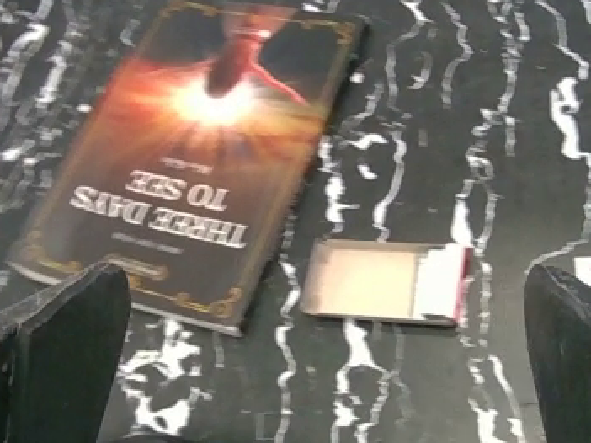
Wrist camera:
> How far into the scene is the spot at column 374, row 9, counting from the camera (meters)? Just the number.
0.458
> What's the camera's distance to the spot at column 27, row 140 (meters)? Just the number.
0.500
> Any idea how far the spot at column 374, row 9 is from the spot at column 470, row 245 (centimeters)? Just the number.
18.1
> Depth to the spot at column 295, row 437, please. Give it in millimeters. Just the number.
343
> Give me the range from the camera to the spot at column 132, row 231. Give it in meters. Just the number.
0.419
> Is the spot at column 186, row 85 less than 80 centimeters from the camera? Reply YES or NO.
YES
